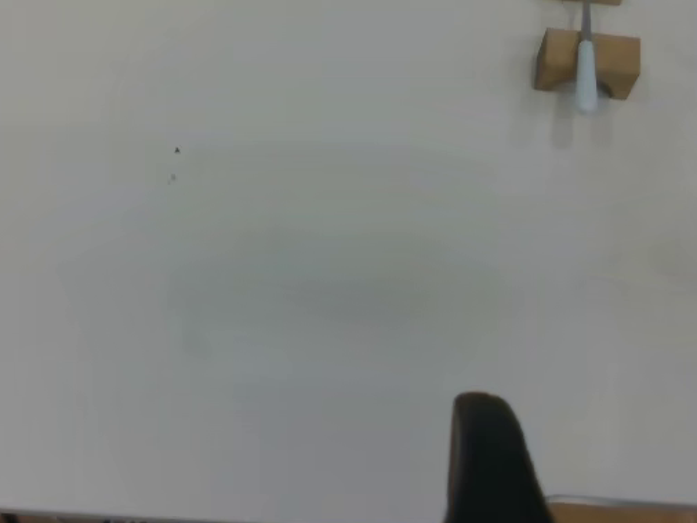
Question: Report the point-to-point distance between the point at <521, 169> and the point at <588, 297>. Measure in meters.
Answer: 0.096 m

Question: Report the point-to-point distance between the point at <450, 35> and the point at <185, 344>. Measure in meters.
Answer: 0.287 m

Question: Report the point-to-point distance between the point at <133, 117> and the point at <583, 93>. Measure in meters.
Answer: 0.292 m

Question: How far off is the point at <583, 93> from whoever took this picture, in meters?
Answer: 0.531 m

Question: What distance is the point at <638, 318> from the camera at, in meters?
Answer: 0.510 m

